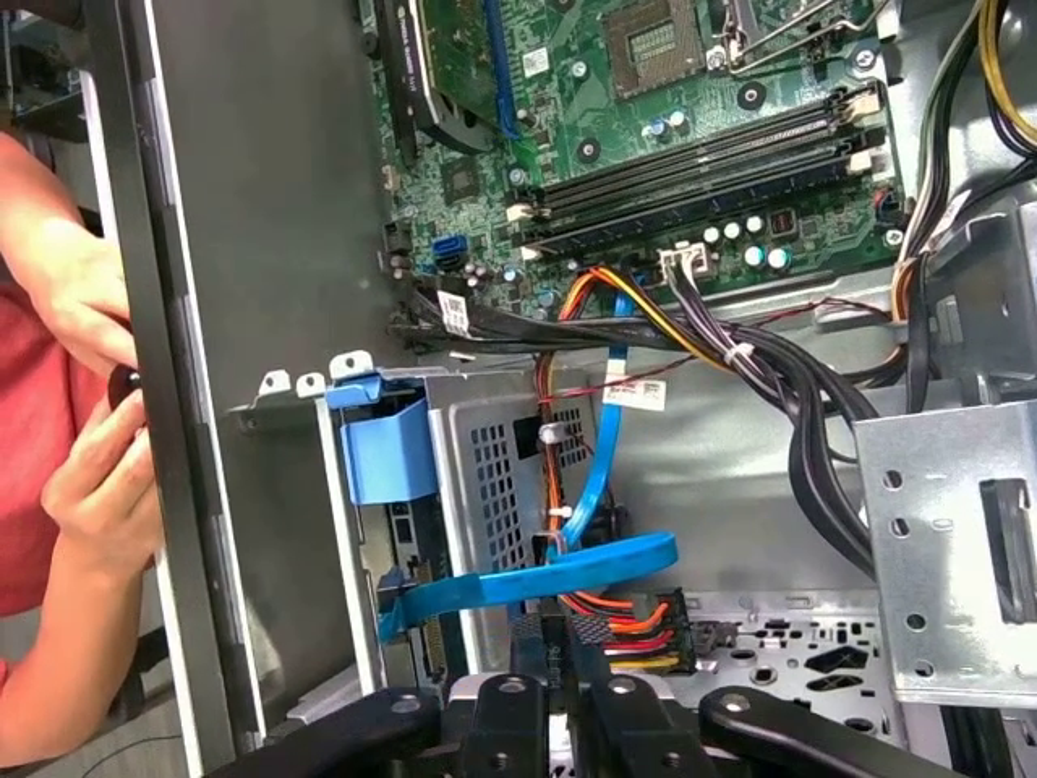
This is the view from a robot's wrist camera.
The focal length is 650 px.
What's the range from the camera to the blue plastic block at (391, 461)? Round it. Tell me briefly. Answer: Around 20 centimetres.
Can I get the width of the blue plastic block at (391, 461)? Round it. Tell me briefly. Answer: About 3 centimetres across.
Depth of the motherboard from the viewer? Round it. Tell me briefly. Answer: Depth: 31 centimetres.
